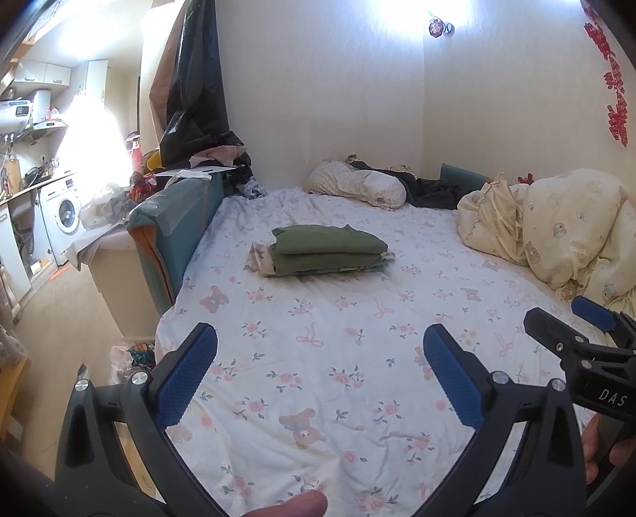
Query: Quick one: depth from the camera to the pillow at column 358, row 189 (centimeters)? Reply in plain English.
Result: The pillow at column 358, row 189 sits 126.0 centimeters from the camera.
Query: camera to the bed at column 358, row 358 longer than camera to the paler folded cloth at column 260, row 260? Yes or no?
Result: no
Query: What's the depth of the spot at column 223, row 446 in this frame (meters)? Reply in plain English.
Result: Seen from the camera, the spot at column 223, row 446 lies at a depth of 0.214 meters.
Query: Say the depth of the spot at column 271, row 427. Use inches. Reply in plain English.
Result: Relative to the camera, the spot at column 271, row 427 sits at a depth of 10.1 inches.
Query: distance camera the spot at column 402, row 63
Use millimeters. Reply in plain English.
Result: From the lens, the spot at column 402, row 63 is about 1343 millimeters away.
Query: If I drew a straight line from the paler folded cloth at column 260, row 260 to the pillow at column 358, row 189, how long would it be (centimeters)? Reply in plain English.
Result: The distance separating the paler folded cloth at column 260, row 260 and the pillow at column 358, row 189 is roughly 84.2 centimeters.
